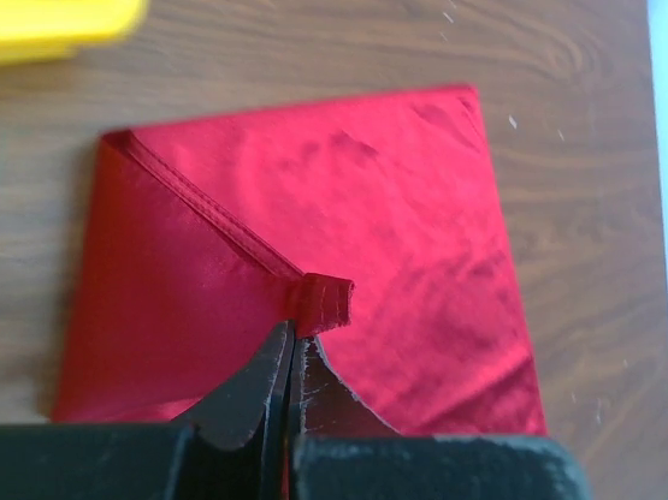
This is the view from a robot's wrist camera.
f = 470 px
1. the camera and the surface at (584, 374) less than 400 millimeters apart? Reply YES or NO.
NO.
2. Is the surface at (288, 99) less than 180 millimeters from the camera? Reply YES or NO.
NO.
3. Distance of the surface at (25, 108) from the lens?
199 millimeters.
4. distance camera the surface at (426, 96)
355 millimeters.
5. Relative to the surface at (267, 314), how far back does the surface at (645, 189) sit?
429 millimeters.
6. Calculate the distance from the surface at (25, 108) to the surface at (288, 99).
138 millimeters.
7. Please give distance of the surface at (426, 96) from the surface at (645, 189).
417 millimeters.
